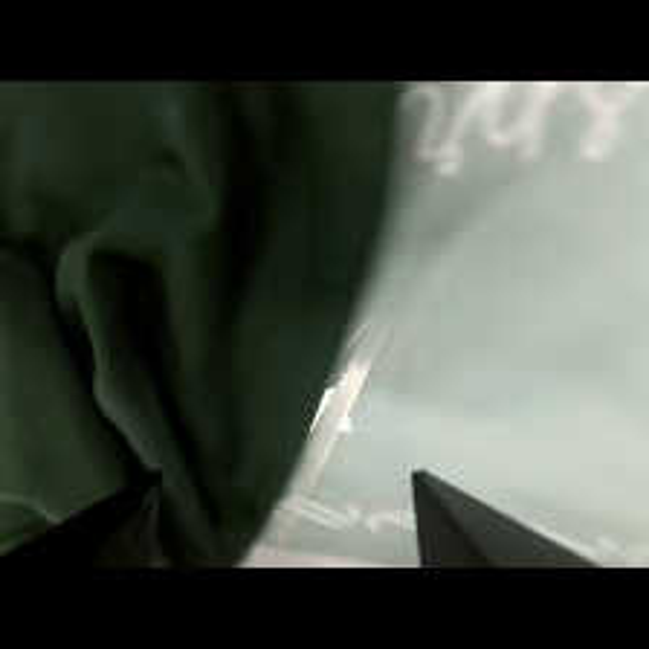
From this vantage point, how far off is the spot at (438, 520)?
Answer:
That's 17.2 centimeters.
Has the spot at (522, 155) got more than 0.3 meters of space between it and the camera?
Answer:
Nope.
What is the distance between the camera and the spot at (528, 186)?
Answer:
Looks like 14.4 centimeters.
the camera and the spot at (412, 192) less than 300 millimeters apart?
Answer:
Yep.
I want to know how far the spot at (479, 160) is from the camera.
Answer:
That's 14.6 centimeters.
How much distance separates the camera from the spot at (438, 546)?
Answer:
Somewhere near 17.4 centimeters.
